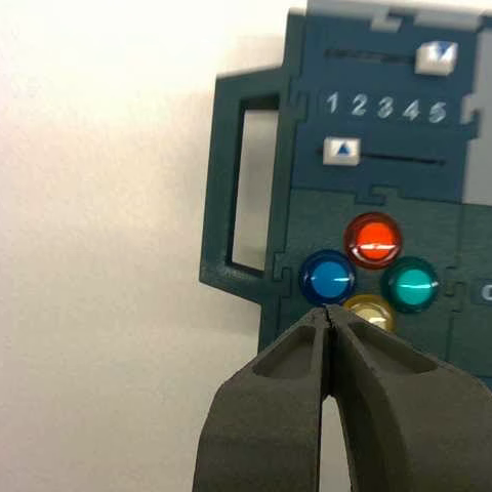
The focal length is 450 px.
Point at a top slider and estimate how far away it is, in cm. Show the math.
Pixel: (435, 56)
Edges: (415, 58), (456, 58)
Apparent span = 456 - 415 = 41 px
Real span ≈ 2.1 cm
Depth = focal length × real span / apparent span = 450 × 2.1 / 41 = 23.0 cm
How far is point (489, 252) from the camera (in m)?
0.256
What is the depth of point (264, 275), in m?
0.253
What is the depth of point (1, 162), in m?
0.331
